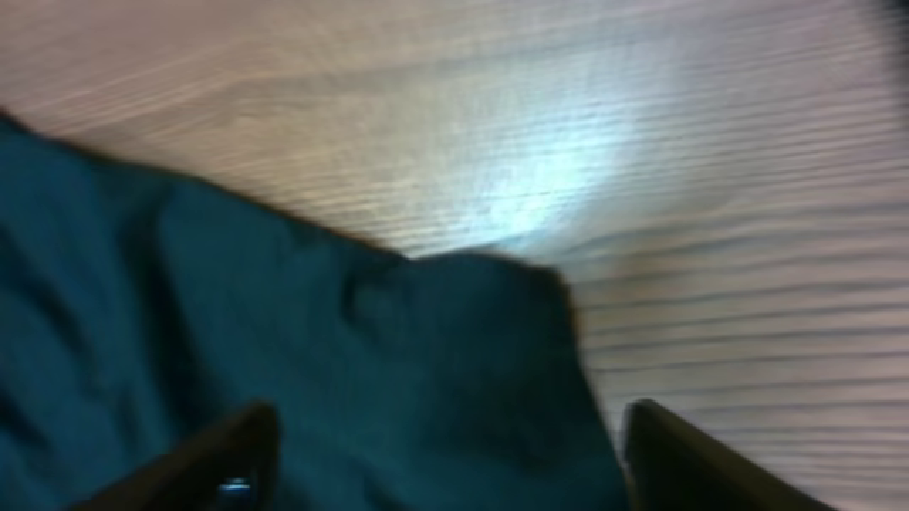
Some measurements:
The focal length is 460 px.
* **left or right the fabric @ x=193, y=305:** Left
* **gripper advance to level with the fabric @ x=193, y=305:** 0.144 m
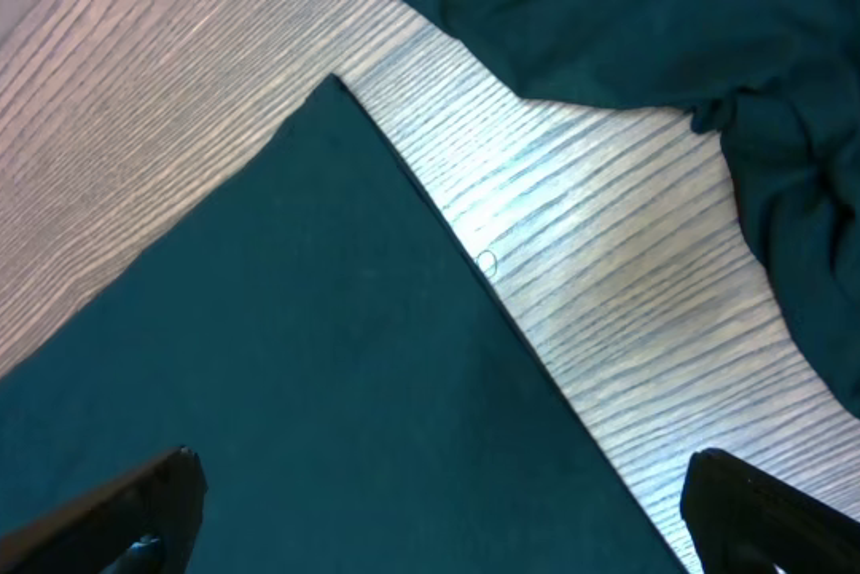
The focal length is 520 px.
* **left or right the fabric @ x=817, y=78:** Right
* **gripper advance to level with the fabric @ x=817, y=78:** 0.168 m
